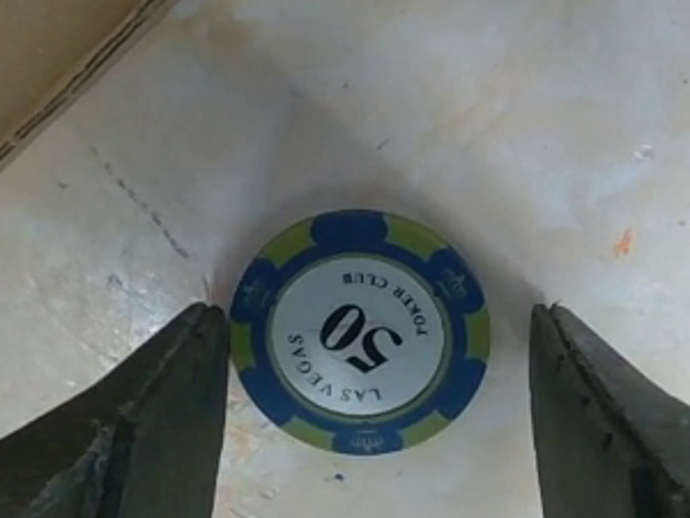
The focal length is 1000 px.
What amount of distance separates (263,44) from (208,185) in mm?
23

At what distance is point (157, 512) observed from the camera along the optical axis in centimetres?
10.3

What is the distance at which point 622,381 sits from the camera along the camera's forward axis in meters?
0.112

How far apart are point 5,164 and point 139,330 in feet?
0.106

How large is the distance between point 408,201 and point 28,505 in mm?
81

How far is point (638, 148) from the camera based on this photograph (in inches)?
5.56

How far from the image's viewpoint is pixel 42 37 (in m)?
0.141

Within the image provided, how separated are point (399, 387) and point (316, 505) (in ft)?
0.094

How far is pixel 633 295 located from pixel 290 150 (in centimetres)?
5.6

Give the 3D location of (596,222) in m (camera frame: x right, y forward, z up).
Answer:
(0.037, 0.145, 0.005)

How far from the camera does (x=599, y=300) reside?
5.89 inches

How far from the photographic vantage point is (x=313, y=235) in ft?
0.486

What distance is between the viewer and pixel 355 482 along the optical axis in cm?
16.4

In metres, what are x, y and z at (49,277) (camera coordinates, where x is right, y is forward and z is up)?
(-0.046, 0.156, -0.003)

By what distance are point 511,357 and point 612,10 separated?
54mm

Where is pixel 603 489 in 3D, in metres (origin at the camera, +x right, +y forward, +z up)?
(0.026, 0.100, -0.023)

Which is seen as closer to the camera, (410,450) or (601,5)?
(601,5)

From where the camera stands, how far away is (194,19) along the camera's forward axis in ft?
0.460

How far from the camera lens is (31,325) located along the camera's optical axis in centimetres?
15.9
